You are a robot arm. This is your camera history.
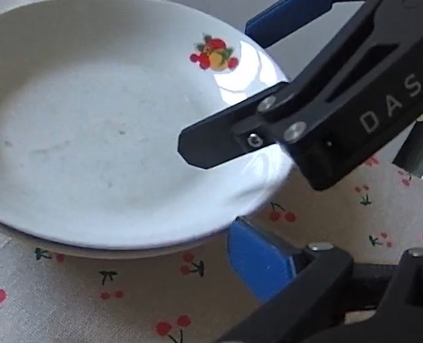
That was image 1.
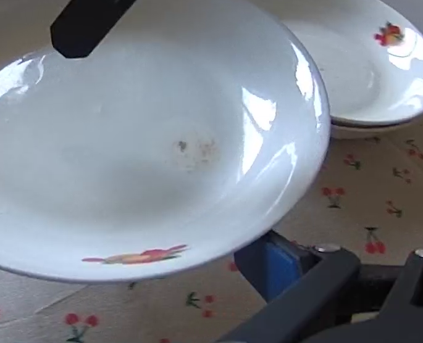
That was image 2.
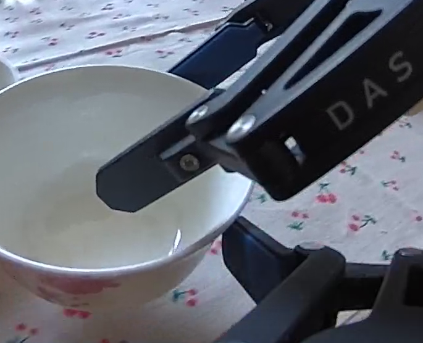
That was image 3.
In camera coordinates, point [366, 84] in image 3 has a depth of 8 cm.
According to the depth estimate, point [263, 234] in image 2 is 13 cm from the camera.
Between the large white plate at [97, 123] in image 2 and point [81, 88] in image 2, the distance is 2 cm.
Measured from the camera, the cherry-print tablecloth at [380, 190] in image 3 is 27 cm away.
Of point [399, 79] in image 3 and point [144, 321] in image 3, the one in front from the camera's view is point [399, 79] in image 3.
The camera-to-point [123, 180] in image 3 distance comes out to 13 cm.
